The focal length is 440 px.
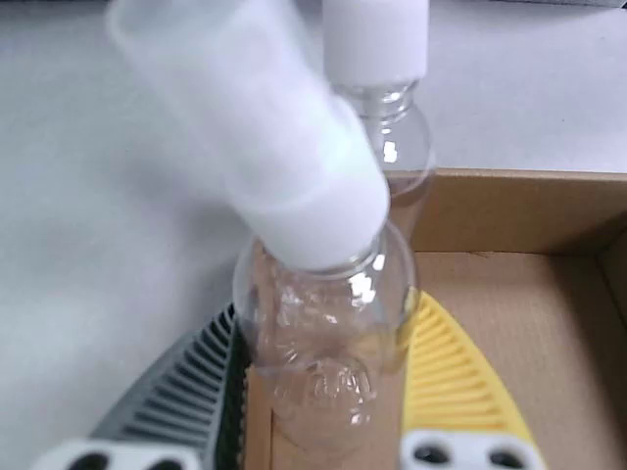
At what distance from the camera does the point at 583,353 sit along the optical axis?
184 mm

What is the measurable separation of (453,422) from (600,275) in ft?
0.529

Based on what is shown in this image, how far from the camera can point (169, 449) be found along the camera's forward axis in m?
0.073

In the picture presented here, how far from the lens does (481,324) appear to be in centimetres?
18.9

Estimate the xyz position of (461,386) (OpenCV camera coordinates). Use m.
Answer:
(0.031, 0.031, 0.092)

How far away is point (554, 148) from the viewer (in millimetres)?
263

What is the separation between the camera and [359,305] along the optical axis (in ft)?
0.310

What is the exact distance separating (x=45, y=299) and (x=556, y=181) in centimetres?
21.0

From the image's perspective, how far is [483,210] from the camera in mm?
186

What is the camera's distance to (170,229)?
20.9 centimetres

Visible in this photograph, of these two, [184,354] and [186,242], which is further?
[186,242]

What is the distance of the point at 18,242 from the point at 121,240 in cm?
4.5

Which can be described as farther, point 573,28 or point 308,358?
point 573,28

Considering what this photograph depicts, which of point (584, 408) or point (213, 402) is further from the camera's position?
point (584, 408)

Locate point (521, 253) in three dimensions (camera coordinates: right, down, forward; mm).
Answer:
(99, 8, 212)

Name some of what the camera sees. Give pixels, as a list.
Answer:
- clear bottle (318, 294)

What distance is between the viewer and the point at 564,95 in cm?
29.4

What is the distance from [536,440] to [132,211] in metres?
0.197
